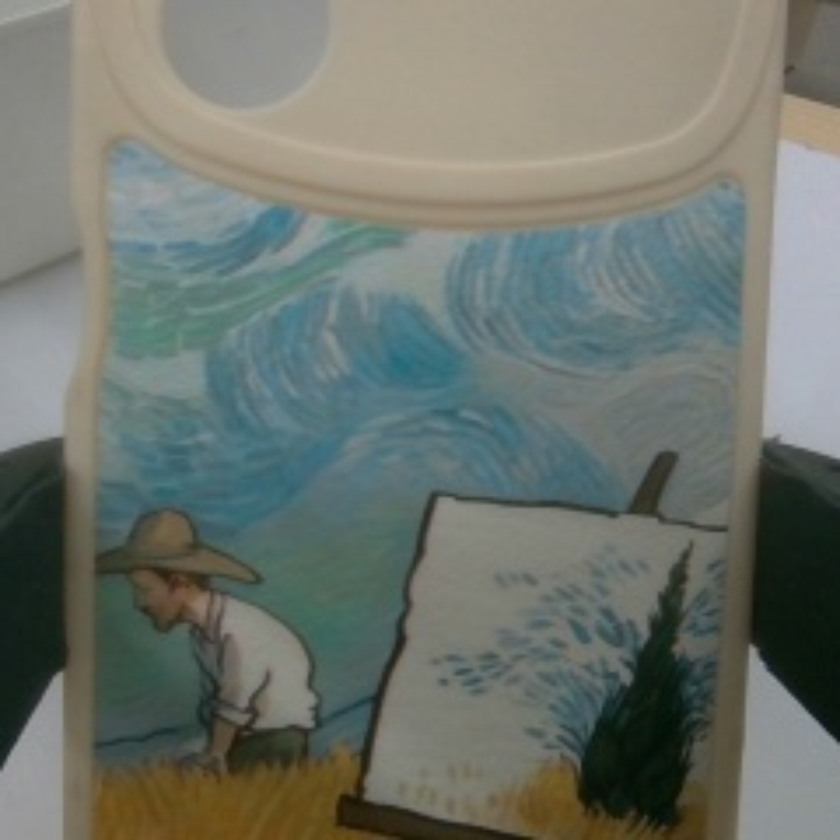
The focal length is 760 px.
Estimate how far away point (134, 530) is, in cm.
7.6
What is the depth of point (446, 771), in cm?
7.7
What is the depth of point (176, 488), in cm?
7.5
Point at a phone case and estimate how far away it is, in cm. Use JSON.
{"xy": [414, 411], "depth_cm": 7.4}
